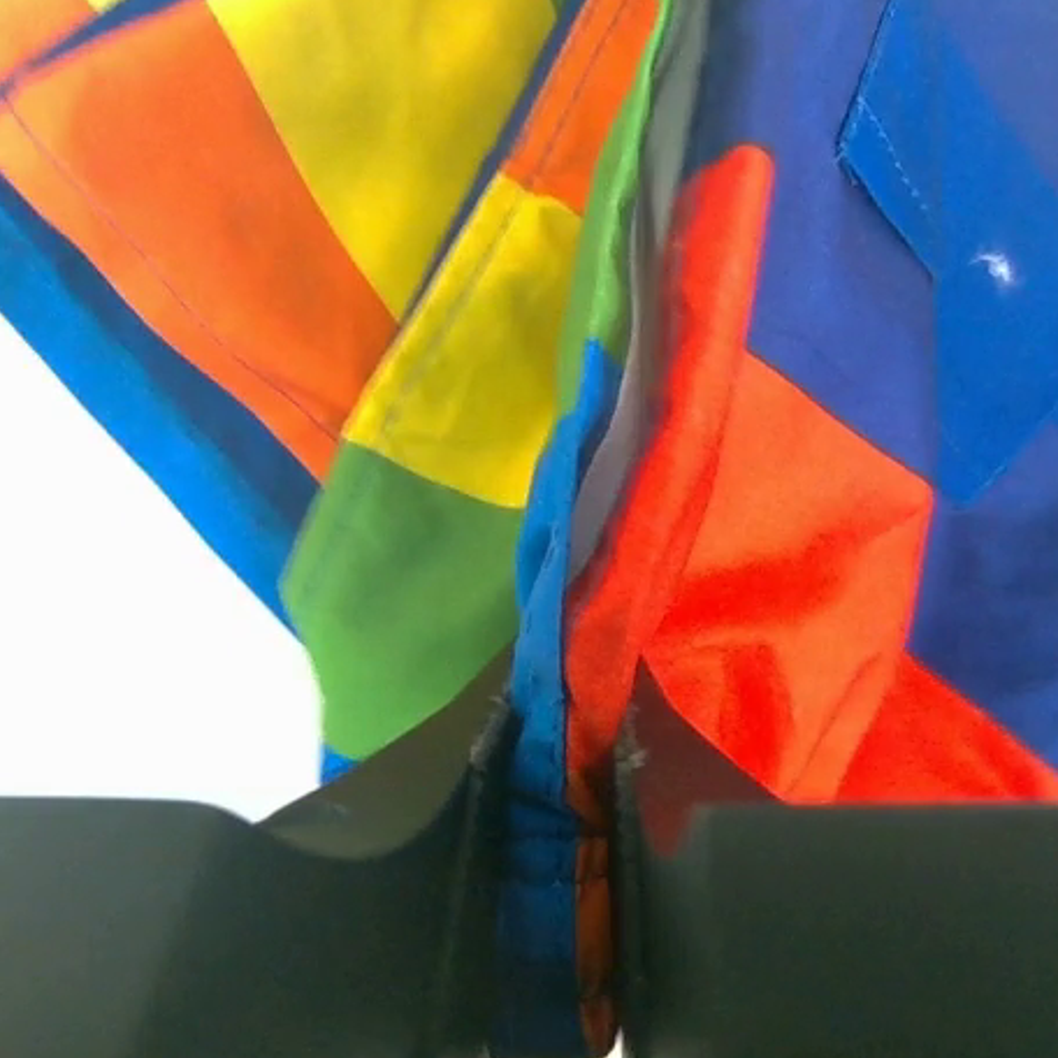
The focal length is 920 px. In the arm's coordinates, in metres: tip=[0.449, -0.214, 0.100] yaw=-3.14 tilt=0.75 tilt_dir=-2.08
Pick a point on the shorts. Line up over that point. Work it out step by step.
Shorts: pixel (553, 880)
Where the gripper would land: (498, 577)
Offset right in the image: about -0.022 m (as if seen from straight overhead; perspective puts the point's pixel right of the landing spot)
Offset up in the image: about -0.006 m
Image right, in the arm's axes = (cos(yaw), sin(yaw)) = (cos(-3.14), sin(-3.14)) = (-1.000, -0.002)
Image up, in the arm's axes = (-sin(yaw), cos(yaw)) = (0.002, -1.000)
Move = offset right * image right + offset up * image up = -0.022 * (-1.000, -0.002) + (-0.006) * (0.002, -1.000) = (0.022, 0.006) m
Target = tip + move = (0.449, -0.214) + (0.022, 0.006) = (0.471, -0.208) m
Length of the move = sqrt(0.022^2 + 0.006^2) = 0.023 m
Lined up to begin with (within 0.02 m)? 0.023 >= 0.02, so no
